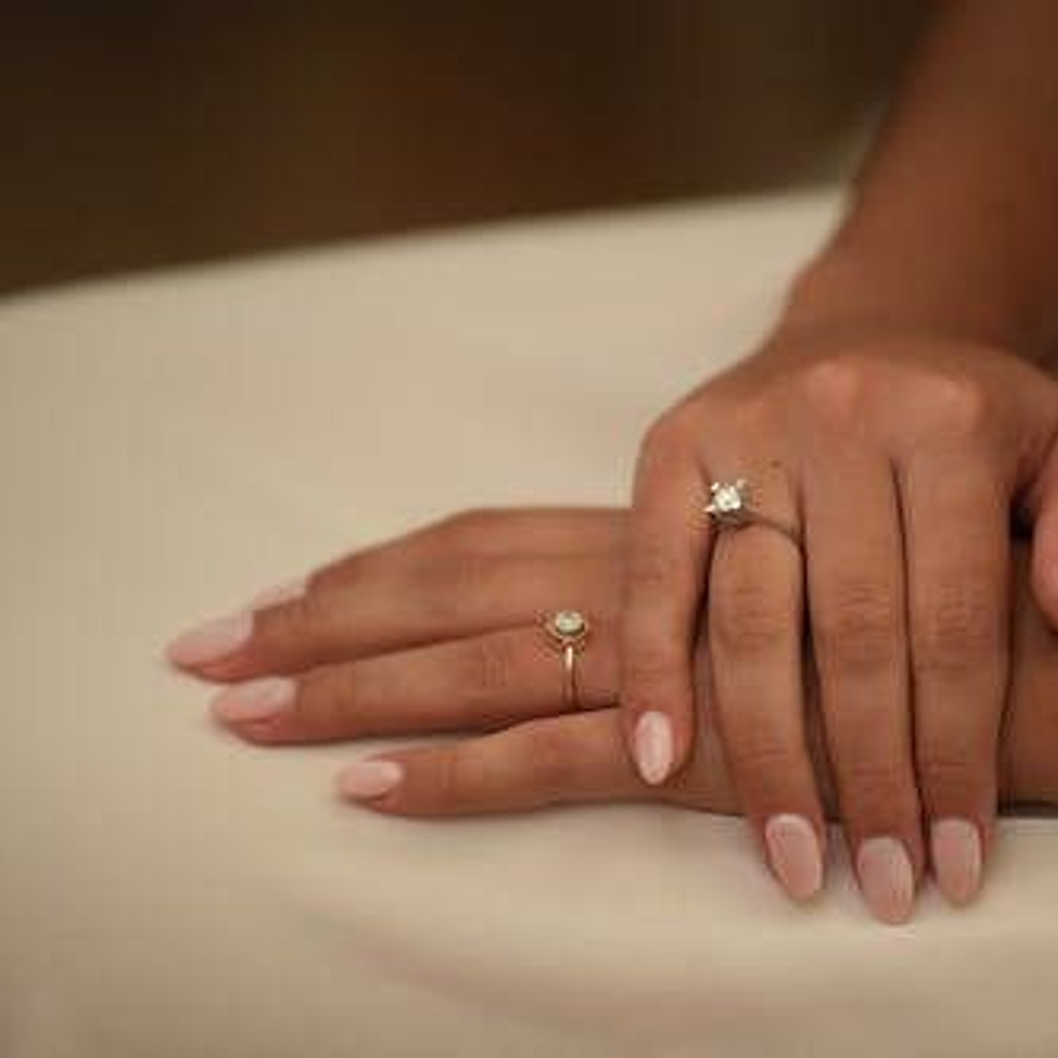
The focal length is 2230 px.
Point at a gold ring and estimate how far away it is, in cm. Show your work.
Pixel: (570, 646)
Edge pixels: (567, 611), (570, 706)
Size in the image = √((570 − 567)² + (706 − 611)²) = 95 px
Real size ≈ 1.9 cm
Distance = focal length × real size / size in the image = 2230 × 1.9 / 95 = 44.6 cm
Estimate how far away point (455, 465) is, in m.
0.501
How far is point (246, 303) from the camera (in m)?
0.542
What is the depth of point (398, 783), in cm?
42.3
